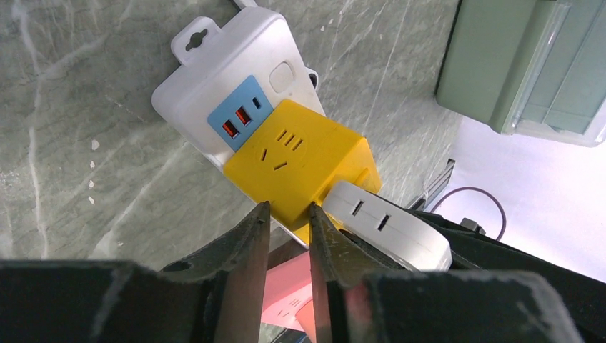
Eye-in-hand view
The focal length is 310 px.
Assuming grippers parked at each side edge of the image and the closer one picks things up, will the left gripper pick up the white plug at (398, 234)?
No.
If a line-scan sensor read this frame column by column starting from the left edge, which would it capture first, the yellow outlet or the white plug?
The yellow outlet.
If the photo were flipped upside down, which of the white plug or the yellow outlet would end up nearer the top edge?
The white plug.
